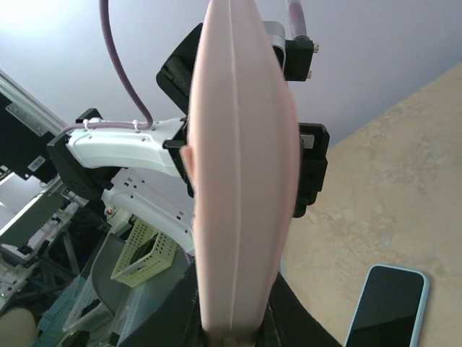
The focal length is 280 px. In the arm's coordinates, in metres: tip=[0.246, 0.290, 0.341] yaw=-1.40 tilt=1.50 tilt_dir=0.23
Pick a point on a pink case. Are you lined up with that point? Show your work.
Pink case: at (241, 158)
Spot straight below the gripper: below the image
Gap right in the image ≈ 0.036 m
Gap up in the image ≈ -0.021 m (measured in the arm's xy plane; from this camera angle, the point appears above the landing spot)
Image right, in the arm's axes = (cos(yaw), sin(yaw)) = (cos(-1.40), sin(-1.40)) = (0.170, -0.985)
Image up, in the arm's axes = (-sin(yaw), cos(yaw)) = (0.985, 0.170)
Move = gap right * image right + gap up * image up = 0.036 * (0.170, -0.985) + (-0.021) * (0.985, 0.170) = (-0.015, -0.039) m
Goal = tip + move = (0.246, 0.290) + (-0.015, -0.039) = (0.231, 0.251) m
Distance to move = sqrt((-0.015)^2 + (-0.039)^2) = 0.042 m
Lined up (within 0.02 m)? 0.042 >= 0.02, so no
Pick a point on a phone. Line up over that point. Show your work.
Phone: at (388, 314)
Spot straight below the gripper: below the image
Gap right in the image ≈ -0.014 m
Gap up in the image ≈ 0.149 m
Image right, in the arm's axes = (cos(yaw), sin(yaw)) = (cos(-1.40), sin(-1.40)) = (0.170, -0.985)
Image up, in the arm's axes = (-sin(yaw), cos(yaw)) = (0.985, 0.170)
Move = gap right * image right + gap up * image up = -0.014 * (0.170, -0.985) + 0.149 * (0.985, 0.170) = (0.144, 0.039) m
Goal = tip + move = (0.246, 0.290) + (0.144, 0.039) = (0.390, 0.329) m
Distance to move = sqrt(0.144^2 + 0.039^2) = 0.149 m
Already lined up (within 0.02 m)? 0.149 >= 0.02, so no
